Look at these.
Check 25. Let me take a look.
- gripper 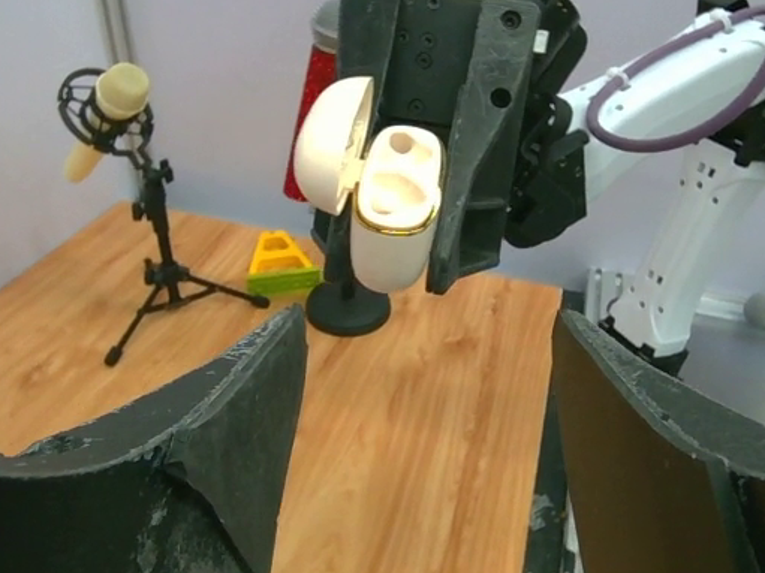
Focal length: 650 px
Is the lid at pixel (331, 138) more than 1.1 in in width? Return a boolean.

False

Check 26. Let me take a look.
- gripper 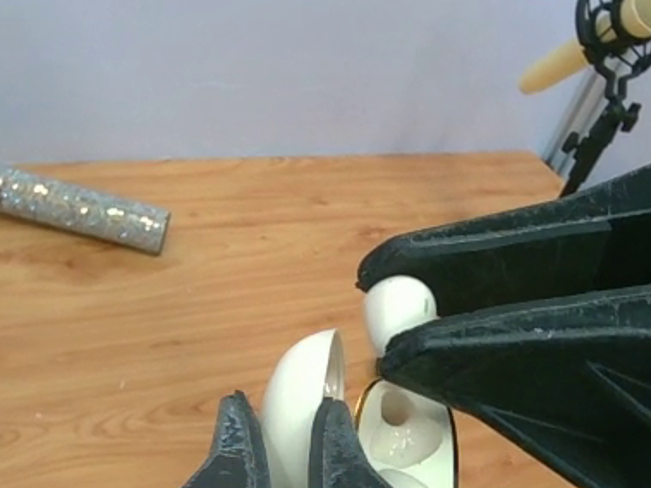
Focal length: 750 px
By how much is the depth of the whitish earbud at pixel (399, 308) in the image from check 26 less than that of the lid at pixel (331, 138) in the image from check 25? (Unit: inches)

0.9 in

